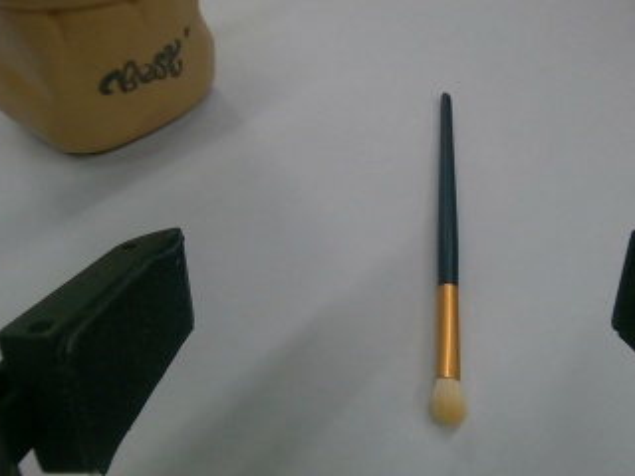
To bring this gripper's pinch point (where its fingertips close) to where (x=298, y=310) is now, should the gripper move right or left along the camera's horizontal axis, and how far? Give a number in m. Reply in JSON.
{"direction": "left", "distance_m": 0.026}

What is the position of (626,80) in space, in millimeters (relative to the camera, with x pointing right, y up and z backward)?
(187, 96, -244)

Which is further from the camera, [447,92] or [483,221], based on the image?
[447,92]

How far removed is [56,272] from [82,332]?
4.20 inches

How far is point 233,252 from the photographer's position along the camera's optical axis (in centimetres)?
16.3

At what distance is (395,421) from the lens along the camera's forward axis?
0.136m

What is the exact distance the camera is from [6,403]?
59mm

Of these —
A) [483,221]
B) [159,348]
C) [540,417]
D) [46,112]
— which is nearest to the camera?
[159,348]

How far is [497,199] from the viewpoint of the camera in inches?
7.36

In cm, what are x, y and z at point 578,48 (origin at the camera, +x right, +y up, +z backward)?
(16.4, 12.0, -25.6)

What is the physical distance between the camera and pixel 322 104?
20.8 cm

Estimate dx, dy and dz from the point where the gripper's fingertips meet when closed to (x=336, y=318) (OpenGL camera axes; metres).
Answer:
(-0.013, -0.026, -0.043)

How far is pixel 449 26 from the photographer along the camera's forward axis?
0.252 metres

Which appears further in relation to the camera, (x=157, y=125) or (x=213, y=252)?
(x=157, y=125)

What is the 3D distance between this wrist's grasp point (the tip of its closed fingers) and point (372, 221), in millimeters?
66

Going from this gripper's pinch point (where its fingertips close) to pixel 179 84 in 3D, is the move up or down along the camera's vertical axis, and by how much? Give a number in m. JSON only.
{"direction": "up", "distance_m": 0.063}

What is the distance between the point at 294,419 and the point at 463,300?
75 millimetres

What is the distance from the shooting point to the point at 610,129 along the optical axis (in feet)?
0.720

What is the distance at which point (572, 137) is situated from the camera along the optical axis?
21.3 cm

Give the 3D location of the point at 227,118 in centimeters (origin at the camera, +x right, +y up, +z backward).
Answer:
(-4.0, 5.4, -19.8)

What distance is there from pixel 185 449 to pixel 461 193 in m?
0.143

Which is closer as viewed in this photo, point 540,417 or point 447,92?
point 540,417

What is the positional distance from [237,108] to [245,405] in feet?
0.427

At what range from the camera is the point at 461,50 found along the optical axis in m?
0.242

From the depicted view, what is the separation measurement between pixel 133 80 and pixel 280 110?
0.065 meters

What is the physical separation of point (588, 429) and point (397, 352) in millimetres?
70

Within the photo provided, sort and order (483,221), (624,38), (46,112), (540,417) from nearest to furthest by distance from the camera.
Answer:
(540,417)
(46,112)
(483,221)
(624,38)
